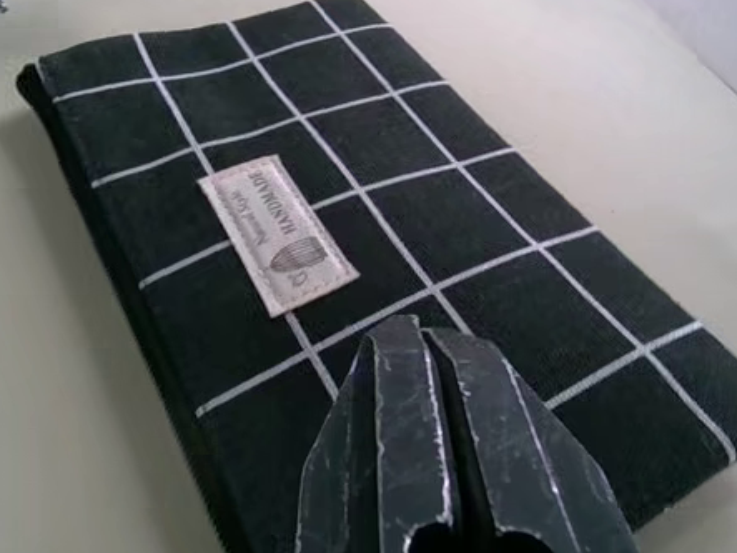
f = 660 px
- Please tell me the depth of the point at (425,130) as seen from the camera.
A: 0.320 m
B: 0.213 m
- B: 0.213 m
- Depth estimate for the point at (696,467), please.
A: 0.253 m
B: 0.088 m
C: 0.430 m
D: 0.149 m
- D: 0.149 m
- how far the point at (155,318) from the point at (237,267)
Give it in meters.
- 0.025 m.
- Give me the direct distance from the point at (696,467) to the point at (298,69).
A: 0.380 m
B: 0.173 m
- B: 0.173 m
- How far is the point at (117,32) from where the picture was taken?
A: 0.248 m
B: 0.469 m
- A: 0.248 m
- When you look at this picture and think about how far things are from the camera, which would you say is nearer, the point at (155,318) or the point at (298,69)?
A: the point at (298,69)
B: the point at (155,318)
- B: the point at (155,318)
